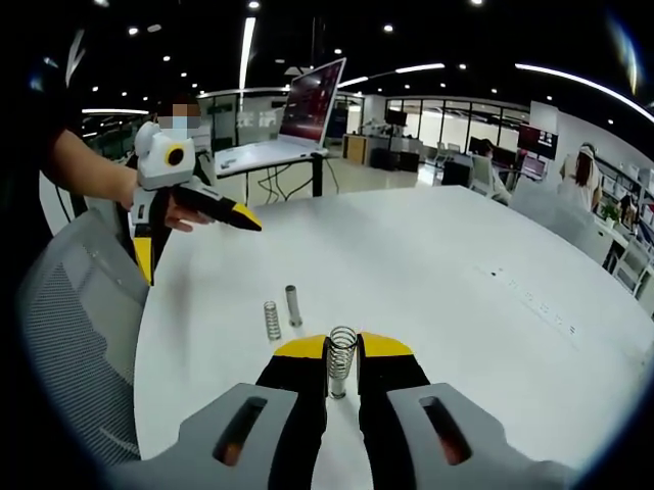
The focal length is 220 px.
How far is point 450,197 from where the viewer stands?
75.1 cm

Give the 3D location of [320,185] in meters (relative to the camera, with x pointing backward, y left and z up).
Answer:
(-0.730, 0.054, 0.192)

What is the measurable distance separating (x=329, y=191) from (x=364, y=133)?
3.034m

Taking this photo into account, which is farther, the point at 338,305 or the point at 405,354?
the point at 338,305

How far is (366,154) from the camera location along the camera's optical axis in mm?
4984

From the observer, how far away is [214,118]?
4.388m

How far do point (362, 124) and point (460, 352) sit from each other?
641.0 cm

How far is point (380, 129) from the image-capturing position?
505.2 cm

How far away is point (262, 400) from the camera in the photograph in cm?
5.2

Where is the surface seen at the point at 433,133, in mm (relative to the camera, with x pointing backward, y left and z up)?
(-5239, -2807, 3101)

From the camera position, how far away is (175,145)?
0.571 ft

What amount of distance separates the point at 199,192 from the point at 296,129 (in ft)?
1.414

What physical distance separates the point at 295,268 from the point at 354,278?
9.3cm

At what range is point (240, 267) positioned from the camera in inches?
13.10

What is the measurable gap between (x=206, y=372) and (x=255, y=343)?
0.069 meters

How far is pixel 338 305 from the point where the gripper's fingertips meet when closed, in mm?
152

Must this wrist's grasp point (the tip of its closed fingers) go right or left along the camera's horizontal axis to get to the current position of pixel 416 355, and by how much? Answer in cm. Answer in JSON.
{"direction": "right", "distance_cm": 8.6}

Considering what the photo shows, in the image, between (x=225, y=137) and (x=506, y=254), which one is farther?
(x=225, y=137)

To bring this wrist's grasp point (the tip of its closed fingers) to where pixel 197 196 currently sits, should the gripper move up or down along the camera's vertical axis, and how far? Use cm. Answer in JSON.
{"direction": "up", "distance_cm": 11.9}

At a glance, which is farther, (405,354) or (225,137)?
(225,137)

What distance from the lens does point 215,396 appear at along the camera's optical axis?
0.480ft

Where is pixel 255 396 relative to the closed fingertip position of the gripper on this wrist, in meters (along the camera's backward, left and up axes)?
(0.073, 0.030, 0.012)

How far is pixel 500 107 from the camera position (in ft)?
11.805

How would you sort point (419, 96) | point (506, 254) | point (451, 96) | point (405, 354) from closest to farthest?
point (405, 354), point (506, 254), point (451, 96), point (419, 96)

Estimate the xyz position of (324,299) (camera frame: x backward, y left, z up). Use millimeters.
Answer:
(-284, 16, -79)

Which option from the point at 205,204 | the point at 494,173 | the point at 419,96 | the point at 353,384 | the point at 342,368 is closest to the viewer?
the point at 342,368

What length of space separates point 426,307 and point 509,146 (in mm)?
6066
